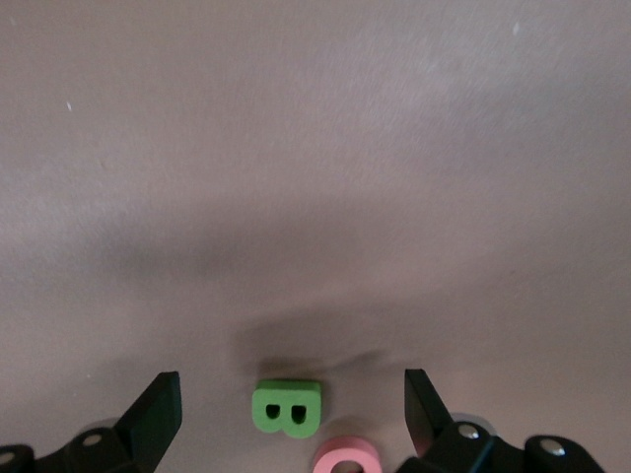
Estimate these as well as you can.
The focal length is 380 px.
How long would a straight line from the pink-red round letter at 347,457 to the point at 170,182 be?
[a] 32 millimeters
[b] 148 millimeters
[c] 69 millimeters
b
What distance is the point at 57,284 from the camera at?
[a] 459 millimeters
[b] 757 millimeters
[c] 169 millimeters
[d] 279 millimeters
c
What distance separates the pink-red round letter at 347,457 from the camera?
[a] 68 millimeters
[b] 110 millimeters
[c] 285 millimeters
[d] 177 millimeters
d
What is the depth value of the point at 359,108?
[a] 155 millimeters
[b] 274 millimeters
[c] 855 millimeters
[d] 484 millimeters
a
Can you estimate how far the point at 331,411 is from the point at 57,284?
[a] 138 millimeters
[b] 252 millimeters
a
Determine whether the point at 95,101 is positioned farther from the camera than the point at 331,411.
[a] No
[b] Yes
a
